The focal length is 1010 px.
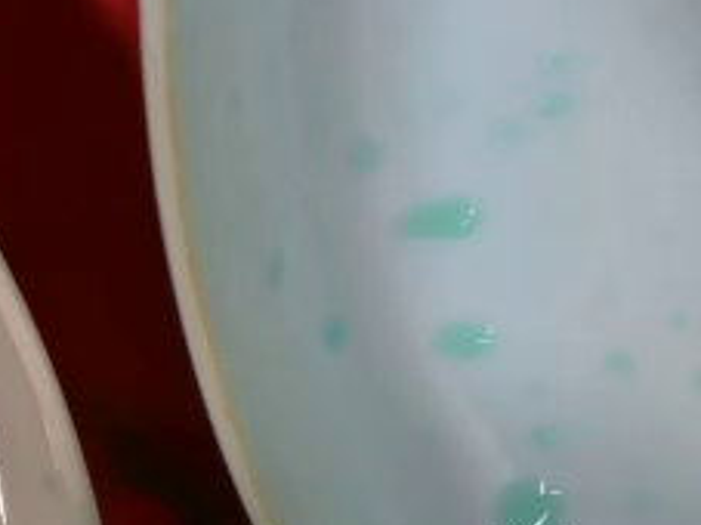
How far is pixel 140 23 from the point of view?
0.082 meters

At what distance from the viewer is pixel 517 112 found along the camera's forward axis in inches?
3.21

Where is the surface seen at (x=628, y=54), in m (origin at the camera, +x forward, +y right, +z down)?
(0.080, 0.019, -0.015)

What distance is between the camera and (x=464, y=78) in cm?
8.1

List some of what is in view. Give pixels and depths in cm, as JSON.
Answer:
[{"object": "aqua plate", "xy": [606, 193], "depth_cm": 8.4}]

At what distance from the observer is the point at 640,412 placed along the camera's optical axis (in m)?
0.089

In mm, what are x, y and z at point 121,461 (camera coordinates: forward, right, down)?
(93, -22, 19)

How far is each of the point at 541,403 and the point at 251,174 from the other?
0.101 feet

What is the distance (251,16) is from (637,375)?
42mm

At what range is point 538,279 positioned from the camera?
8.5 cm

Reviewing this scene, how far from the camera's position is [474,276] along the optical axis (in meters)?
0.085

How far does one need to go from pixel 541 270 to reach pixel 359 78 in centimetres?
2.1

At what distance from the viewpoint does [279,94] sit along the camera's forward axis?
0.261ft

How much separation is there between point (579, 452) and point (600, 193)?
2.2cm

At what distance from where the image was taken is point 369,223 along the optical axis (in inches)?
3.27
